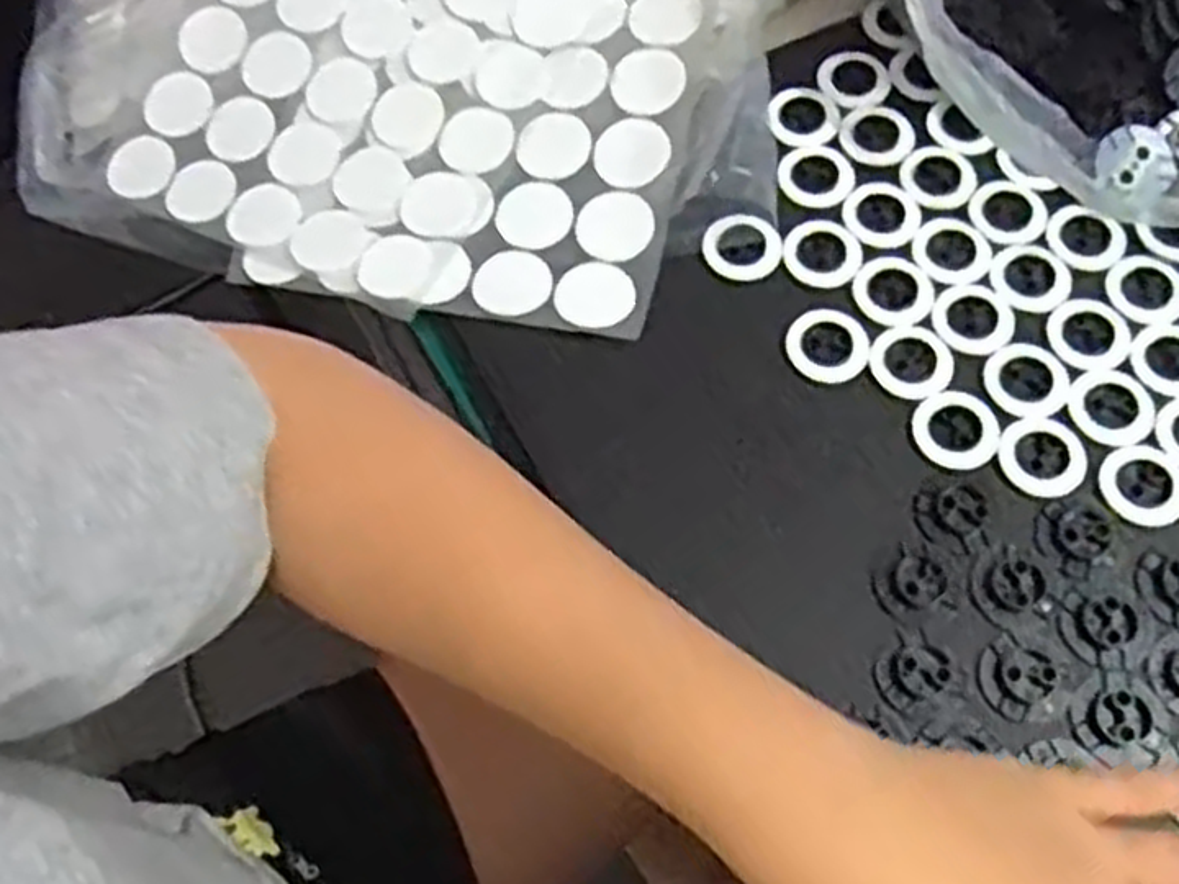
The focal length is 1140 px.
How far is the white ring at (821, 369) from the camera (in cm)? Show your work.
Edge pixels: (783, 346), (870, 346)
True size ~ 3.0 cm
Apparent size = 870 - 783 = 87 px
Depth = focal length * true size / apparent size = 1140 * 3.0 / 87 = 39.3 cm
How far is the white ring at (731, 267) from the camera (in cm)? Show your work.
Edge pixels: (700, 248), (782, 248)
True size ~ 3.0 cm
Apparent size = 782 - 700 = 82 px
Depth = focal length * true size / apparent size = 1140 * 3.0 / 82 = 41.7 cm
